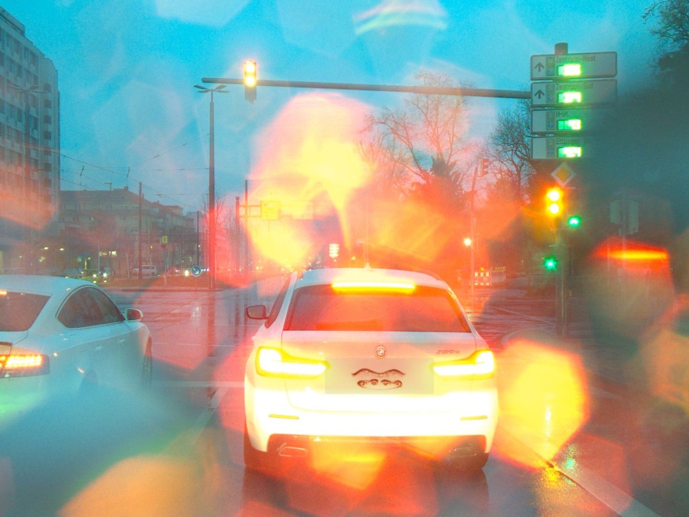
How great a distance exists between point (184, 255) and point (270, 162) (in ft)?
85.3

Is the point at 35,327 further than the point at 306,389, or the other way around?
the point at 35,327

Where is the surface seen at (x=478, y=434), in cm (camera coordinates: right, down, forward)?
(86, 107, 484)

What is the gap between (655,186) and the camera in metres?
16.1

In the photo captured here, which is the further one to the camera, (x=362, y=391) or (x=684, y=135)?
(x=684, y=135)

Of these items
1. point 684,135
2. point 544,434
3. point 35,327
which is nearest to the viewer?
point 544,434

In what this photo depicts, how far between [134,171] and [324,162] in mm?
24503

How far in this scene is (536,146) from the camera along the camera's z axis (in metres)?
16.5

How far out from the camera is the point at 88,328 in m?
6.13

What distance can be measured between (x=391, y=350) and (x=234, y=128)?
6501 centimetres

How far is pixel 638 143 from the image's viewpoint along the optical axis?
16.1 meters

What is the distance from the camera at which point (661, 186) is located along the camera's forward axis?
16038 millimetres

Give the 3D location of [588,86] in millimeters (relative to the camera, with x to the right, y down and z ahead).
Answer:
(5255, -3533, 16360)

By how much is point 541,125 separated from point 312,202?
53.3 meters

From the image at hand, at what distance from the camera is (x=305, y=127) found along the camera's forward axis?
68.6 meters

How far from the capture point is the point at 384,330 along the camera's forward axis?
4.88 m

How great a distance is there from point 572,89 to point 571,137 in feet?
3.23

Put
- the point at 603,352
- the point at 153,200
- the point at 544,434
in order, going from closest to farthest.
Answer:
the point at 544,434
the point at 603,352
the point at 153,200

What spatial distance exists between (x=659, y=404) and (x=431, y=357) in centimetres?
508

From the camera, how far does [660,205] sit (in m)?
16.1

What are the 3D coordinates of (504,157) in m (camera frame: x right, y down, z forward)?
(3.54, -2.12, 16.71)

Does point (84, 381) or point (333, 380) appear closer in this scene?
point (333, 380)

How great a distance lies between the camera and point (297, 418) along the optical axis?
14.8 ft
